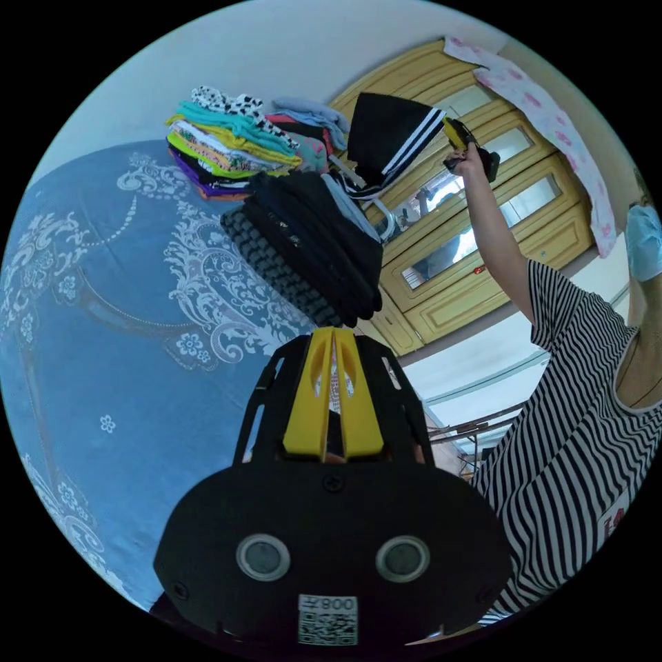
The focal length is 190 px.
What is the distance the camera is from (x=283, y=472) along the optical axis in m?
0.049

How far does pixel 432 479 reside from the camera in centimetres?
4.5

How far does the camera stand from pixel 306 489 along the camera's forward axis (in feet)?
0.146

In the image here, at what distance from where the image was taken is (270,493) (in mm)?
43

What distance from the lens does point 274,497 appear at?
42mm

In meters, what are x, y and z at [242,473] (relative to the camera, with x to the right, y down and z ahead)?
(-0.028, 0.042, 0.047)

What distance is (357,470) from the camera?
0.050m

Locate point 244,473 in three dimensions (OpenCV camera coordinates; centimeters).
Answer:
(-2.7, 4.2, 4.7)

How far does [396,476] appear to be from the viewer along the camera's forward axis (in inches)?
1.86

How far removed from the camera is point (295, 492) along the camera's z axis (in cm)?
4.4

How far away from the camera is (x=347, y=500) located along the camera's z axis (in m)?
0.042

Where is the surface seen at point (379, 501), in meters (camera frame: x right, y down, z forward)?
(0.013, 0.046, 0.042)

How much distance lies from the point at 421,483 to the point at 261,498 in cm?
4.7
